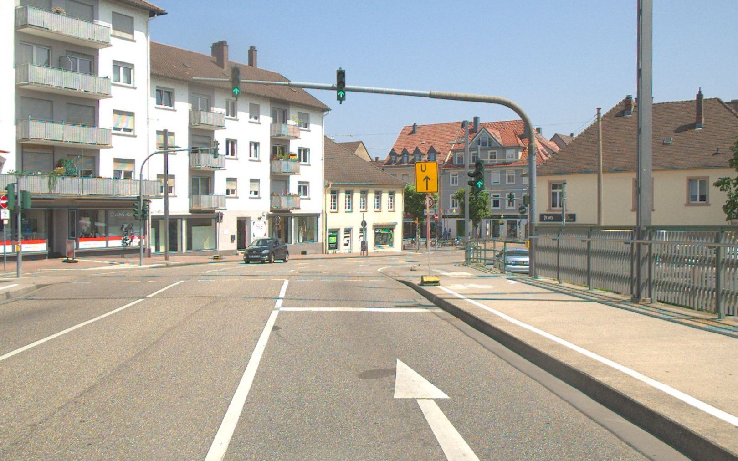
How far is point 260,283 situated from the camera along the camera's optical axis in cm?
1957

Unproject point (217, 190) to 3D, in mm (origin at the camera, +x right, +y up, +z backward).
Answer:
(-11244, 2805, -54085)

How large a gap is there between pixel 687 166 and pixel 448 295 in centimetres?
4152

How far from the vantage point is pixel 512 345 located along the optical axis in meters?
9.76

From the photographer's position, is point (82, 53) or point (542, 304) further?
point (82, 53)

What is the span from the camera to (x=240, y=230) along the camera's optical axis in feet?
191

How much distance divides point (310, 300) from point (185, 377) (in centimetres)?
831

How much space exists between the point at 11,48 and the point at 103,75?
6.09 meters

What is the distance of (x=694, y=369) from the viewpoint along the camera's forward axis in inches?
283

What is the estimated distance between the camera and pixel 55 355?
8.84 meters

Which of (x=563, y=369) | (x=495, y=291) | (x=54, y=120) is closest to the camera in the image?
(x=563, y=369)

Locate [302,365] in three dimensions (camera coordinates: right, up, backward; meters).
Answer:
(-0.74, -1.42, -8.13)

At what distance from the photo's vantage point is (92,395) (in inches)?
259

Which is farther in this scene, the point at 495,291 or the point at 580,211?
the point at 580,211

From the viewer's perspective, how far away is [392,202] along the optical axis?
75396 millimetres

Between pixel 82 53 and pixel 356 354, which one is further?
pixel 82 53

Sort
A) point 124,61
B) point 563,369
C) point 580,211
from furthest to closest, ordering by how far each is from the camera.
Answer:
point 580,211 > point 124,61 > point 563,369

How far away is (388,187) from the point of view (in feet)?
244

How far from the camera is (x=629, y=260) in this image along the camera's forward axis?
45.4 ft

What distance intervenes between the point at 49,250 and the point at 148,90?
11.4 metres

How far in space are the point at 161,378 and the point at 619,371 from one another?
14.8 ft

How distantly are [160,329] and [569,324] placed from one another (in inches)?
236

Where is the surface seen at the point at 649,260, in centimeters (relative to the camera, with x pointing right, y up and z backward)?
(492, -51, -1306)
